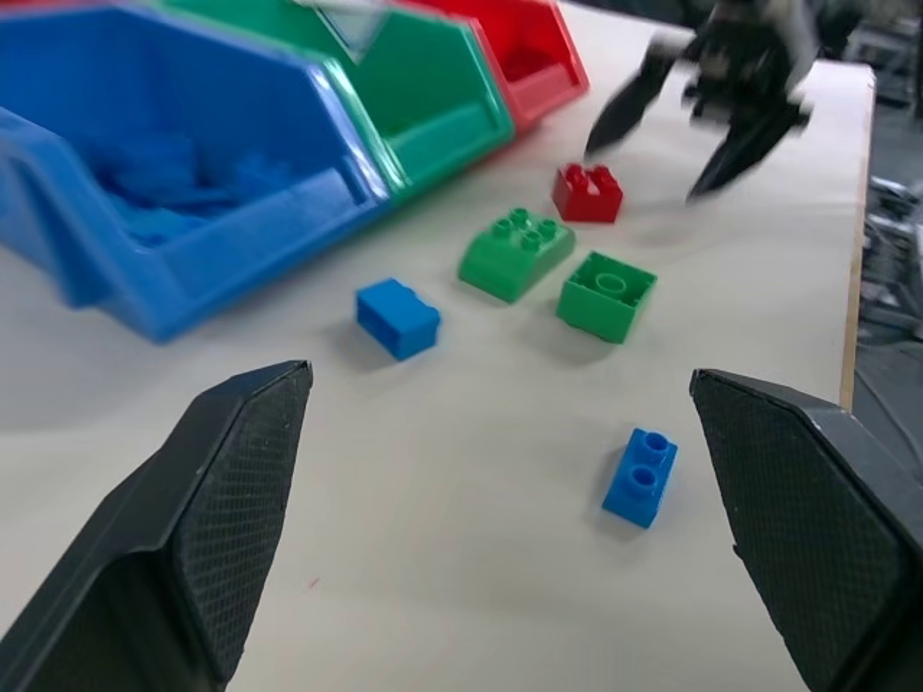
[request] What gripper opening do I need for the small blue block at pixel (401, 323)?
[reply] approx. 2.3 cm
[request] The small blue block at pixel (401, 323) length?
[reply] approx. 3.6 cm
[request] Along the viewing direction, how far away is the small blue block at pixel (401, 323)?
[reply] approx. 21.8 cm
